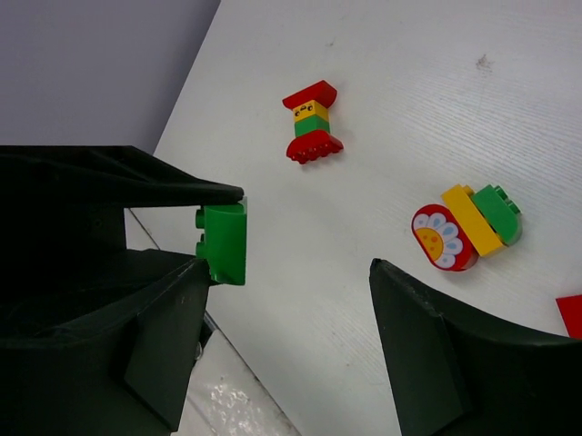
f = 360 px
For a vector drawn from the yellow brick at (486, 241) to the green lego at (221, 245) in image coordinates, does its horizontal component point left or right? Left
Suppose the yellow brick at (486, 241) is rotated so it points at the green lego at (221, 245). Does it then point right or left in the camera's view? Left
